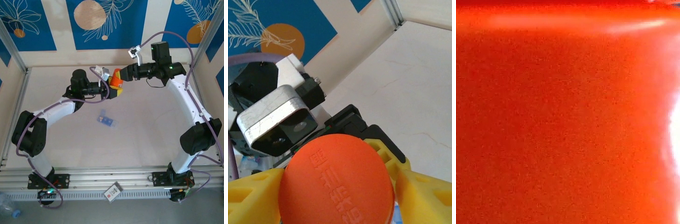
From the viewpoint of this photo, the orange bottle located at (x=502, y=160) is 0.047 m away.
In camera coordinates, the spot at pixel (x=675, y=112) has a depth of 0.053 m.
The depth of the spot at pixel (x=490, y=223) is 0.048 m.
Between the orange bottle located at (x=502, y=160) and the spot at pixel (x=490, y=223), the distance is 0.008 m.
